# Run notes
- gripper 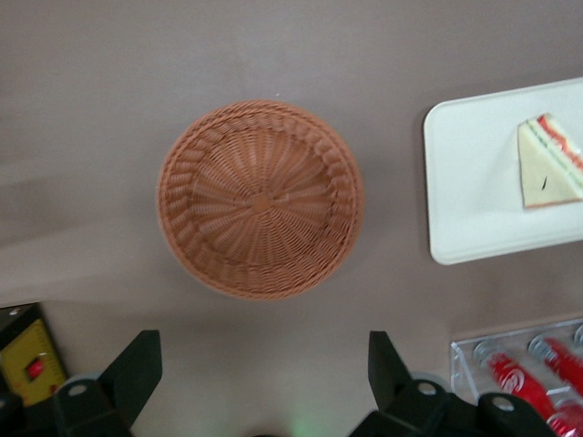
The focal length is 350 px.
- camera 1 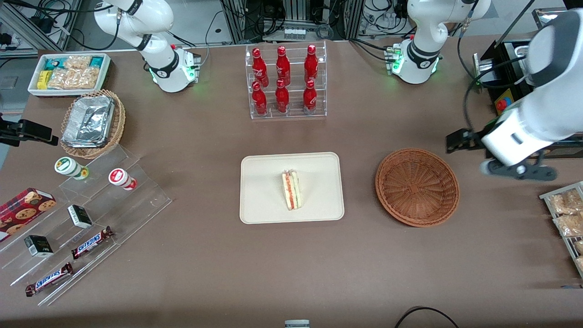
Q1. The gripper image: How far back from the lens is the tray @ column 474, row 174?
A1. approximately 0.565m

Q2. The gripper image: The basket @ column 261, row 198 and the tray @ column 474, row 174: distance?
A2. approximately 0.342m

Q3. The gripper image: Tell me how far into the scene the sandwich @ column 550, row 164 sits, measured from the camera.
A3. approximately 0.506m

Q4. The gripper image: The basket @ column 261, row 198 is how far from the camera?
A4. approximately 0.540m

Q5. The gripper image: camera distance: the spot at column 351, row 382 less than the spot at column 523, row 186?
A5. no

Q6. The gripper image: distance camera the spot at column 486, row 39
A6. approximately 0.509m

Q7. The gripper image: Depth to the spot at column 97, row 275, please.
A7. approximately 0.575m

